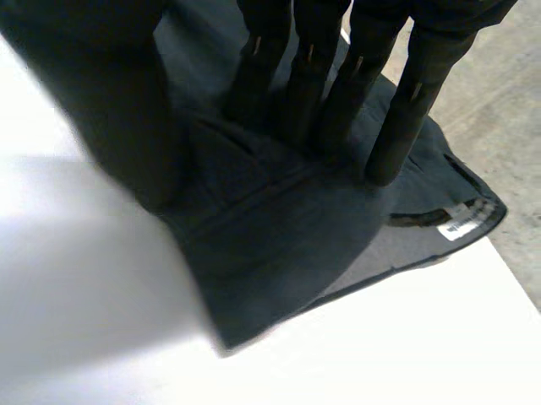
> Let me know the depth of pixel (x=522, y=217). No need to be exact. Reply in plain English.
0.53 metres from the camera.
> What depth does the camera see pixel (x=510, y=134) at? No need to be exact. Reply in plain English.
Pixel (x=510, y=134) sits about 0.55 metres away.
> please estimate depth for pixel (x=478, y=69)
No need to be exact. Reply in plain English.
Its depth is about 0.59 metres.
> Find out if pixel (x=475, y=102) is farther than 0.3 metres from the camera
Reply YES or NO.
YES
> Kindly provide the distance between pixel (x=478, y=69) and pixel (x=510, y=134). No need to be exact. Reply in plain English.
About 0.13 metres, straight-line.
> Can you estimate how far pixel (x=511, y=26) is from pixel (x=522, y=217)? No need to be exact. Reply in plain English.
About 0.32 metres, straight-line.
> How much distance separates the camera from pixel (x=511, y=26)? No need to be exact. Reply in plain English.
Roughly 0.56 metres from the viewpoint.
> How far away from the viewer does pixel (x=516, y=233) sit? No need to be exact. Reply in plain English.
Somewhere near 0.54 metres.
